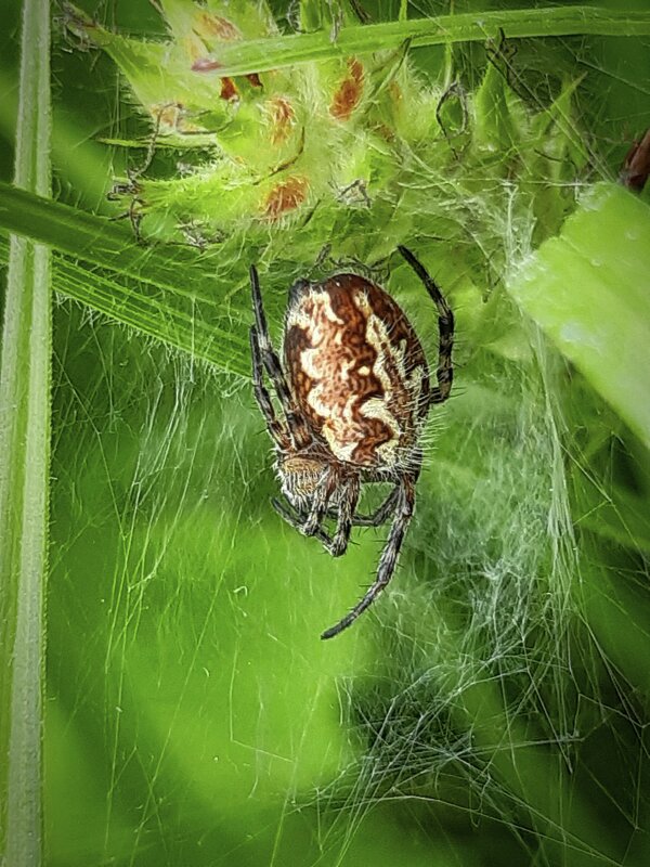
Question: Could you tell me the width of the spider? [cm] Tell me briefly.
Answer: roughly 1.0 centimeters

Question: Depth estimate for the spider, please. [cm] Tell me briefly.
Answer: Roughly 7.7 centimeters from the viewpoint.

